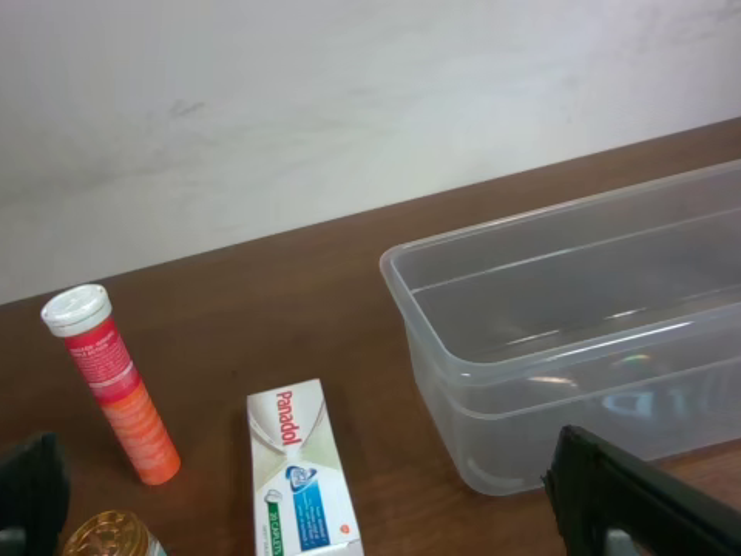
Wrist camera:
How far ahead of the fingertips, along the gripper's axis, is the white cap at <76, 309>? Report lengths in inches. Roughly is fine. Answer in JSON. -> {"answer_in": 6}
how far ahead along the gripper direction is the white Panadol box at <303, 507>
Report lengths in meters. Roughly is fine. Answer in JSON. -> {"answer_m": 0.11}
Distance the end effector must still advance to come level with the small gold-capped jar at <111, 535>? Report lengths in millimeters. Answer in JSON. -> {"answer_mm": 85}
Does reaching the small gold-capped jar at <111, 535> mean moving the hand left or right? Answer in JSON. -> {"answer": "left"}
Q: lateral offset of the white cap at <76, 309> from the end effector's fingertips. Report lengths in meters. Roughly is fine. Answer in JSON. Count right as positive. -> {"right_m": -0.12}
